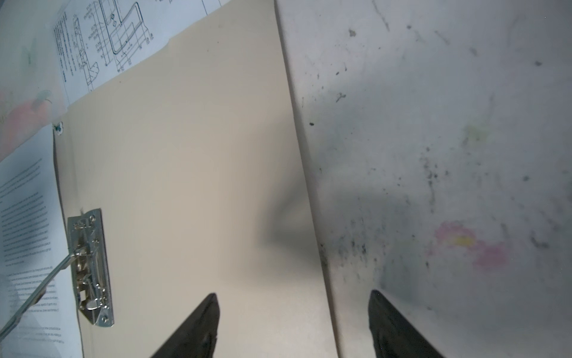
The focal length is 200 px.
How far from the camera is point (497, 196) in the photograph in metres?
0.09

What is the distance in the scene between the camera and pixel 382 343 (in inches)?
3.13

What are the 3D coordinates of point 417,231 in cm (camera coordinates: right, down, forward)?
(6.2, 2.0, 9.7)

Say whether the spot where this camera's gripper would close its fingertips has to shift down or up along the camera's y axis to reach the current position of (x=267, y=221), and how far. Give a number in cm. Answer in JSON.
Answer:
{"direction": "up", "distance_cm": 3.0}

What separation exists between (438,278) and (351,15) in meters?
0.13

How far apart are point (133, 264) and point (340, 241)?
0.588 feet

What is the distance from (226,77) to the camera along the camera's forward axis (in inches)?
5.43

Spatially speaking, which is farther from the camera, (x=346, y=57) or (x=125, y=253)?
(x=125, y=253)

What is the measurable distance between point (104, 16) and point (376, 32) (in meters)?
0.25

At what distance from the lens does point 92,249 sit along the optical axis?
7.74 inches

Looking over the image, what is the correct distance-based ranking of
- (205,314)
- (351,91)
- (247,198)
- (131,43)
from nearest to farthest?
(205,314) → (351,91) → (247,198) → (131,43)

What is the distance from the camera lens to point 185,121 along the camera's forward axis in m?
0.15

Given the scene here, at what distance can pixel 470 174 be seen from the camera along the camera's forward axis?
8.9 centimetres

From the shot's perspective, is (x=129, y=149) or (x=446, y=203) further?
(x=129, y=149)

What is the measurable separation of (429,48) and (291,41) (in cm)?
7.3

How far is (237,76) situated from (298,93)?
4.6 centimetres

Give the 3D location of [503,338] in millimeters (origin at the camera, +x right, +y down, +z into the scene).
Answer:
(91, 61, 85)

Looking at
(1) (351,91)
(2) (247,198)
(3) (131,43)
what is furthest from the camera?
(3) (131,43)

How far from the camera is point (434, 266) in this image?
0.310 ft

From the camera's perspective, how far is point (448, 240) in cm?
9.2

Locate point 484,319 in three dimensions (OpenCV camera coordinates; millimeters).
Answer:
(86, 54, 87)

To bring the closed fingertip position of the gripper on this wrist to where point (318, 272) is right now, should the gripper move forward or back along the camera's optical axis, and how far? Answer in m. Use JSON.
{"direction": "forward", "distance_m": 0.021}

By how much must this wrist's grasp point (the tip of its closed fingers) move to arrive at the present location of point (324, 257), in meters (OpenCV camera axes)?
(0.021, -0.013, 0.019)

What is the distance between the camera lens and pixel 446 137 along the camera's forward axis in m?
0.09

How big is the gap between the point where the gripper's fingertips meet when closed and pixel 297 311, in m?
0.03

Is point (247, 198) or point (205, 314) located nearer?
point (205, 314)

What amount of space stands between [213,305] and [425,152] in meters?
0.12
